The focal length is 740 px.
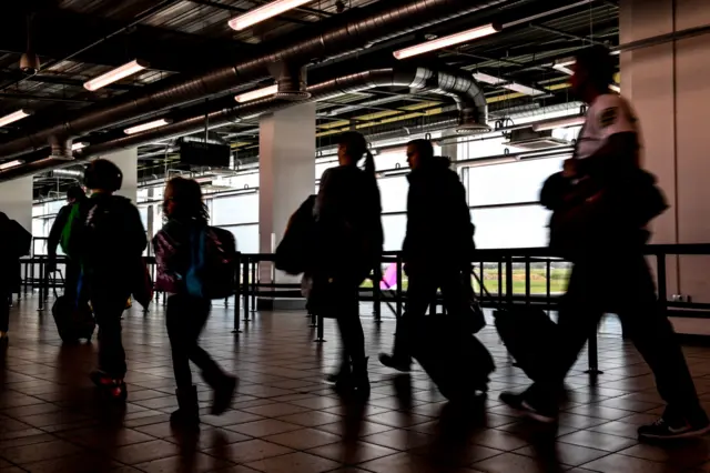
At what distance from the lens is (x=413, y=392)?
12.8 feet

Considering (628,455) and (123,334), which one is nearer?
(628,455)

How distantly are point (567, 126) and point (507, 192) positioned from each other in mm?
5544

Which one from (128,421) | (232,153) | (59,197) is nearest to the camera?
(128,421)

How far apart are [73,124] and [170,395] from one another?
1096cm

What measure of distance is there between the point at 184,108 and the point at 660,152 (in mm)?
10173

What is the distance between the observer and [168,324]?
10.8 feet

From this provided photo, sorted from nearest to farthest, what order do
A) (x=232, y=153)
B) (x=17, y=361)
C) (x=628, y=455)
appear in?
(x=628, y=455) < (x=17, y=361) < (x=232, y=153)

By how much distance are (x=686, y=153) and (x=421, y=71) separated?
436cm

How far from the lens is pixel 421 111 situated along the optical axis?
16547mm

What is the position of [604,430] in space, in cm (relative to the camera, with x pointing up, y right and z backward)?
(-78, 100, -299)

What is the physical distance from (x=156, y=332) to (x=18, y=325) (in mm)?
1845

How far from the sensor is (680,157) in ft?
23.3

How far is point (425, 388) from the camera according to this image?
4.03 metres

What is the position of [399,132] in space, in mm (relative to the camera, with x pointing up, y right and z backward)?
(2264, 981, -16250)

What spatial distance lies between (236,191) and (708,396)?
20931mm

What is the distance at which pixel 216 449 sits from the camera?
2.71 meters

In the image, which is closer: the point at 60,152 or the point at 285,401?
the point at 285,401

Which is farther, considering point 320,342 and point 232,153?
point 232,153

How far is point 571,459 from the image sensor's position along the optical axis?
2.53m

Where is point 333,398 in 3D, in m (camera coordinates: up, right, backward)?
(-0.81, -0.11, -3.76)

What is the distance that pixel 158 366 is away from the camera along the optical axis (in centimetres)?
494

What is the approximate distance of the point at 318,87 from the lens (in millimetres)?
11000
